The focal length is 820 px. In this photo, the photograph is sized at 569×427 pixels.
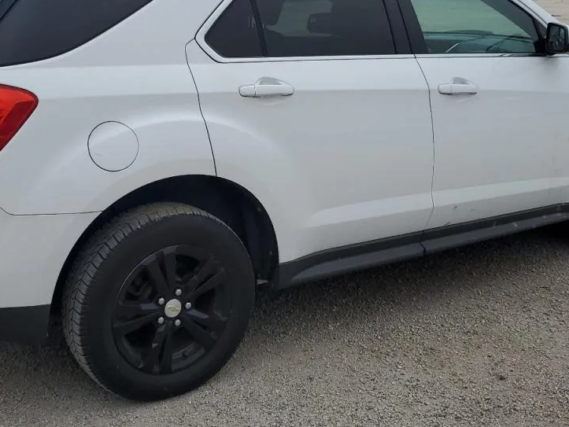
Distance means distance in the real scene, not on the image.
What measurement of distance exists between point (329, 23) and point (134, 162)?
1.15m

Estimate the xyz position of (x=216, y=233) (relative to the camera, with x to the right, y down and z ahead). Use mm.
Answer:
(-263, 74, 3160)

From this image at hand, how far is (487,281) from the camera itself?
4.46 meters

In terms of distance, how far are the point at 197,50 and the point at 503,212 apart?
186 cm

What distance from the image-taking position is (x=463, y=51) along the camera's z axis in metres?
3.94

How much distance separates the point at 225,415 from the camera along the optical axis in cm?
319

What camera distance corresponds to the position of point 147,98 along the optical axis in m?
2.98

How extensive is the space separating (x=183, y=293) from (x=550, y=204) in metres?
2.17

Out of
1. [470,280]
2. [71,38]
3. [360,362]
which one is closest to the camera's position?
[71,38]

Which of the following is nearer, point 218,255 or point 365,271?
point 218,255

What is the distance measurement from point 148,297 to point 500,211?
1.92 metres

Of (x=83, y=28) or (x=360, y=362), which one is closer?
(x=83, y=28)

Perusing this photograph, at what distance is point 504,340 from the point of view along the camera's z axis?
3.79 m

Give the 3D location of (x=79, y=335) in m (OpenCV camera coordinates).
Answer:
(-0.74, 0.44, 2.97)

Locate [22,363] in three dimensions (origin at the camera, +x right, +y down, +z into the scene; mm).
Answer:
(-1134, 648, 3582)

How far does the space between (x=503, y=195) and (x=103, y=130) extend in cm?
211

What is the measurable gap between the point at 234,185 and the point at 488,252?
218 centimetres

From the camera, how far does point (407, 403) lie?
327cm

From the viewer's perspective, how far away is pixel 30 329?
2.97 metres

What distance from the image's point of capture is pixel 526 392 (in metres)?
3.34

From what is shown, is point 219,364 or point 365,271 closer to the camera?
point 219,364

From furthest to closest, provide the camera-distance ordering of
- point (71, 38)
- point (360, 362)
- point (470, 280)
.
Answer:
point (470, 280), point (360, 362), point (71, 38)

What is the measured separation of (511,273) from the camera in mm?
4578
